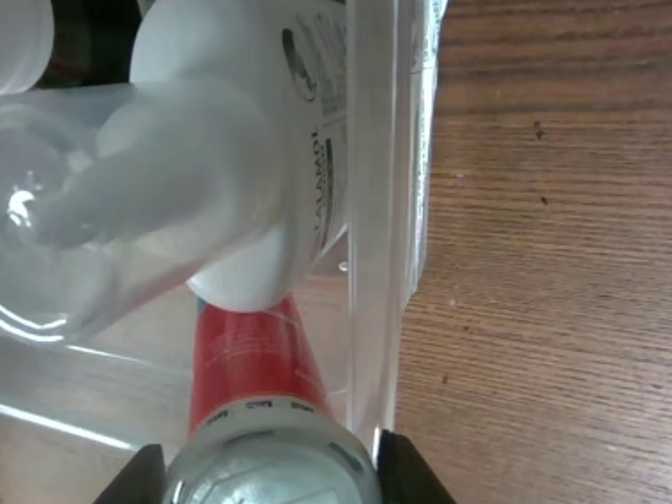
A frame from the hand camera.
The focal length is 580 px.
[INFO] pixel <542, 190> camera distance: 18.4 centimetres.
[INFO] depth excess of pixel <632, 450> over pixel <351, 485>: 12.0 centimetres.
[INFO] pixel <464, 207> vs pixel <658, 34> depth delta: 3.0 centimetres.
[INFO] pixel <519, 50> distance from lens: 17.3 centimetres.
